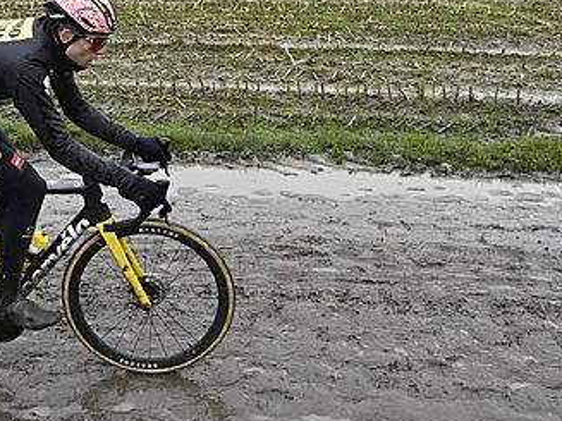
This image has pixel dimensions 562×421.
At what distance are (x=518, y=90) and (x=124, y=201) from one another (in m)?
6.04

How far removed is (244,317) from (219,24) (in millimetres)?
10535

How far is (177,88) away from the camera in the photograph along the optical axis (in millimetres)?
11773

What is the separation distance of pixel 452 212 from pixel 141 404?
3.96 meters

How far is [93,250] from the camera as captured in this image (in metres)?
5.12

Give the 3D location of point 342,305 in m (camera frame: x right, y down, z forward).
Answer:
(0.43, 0.67, 6.29)

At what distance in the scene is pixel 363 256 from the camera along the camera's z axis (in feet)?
23.2

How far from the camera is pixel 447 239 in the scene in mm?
7439

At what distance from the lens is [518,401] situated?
528cm

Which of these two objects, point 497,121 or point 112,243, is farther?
point 497,121

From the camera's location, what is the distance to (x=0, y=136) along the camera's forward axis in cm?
495

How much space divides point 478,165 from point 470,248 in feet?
6.78

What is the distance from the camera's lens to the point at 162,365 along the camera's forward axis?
5.34 metres

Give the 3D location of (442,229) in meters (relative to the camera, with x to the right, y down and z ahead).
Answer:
(1.37, 0.16, 7.65)

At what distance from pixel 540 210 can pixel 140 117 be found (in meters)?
4.96

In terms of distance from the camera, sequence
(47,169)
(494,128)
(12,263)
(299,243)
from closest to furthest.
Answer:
(12,263) < (299,243) < (47,169) < (494,128)

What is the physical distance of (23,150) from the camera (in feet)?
30.7

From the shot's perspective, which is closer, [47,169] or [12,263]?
[12,263]

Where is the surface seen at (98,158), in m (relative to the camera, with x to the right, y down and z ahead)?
(-1.00, -0.28, 4.74)

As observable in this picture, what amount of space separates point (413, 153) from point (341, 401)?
461 cm

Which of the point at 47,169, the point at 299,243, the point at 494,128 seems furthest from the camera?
the point at 494,128

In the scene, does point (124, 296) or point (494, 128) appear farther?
point (494, 128)

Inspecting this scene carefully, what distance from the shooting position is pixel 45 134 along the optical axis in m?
4.51
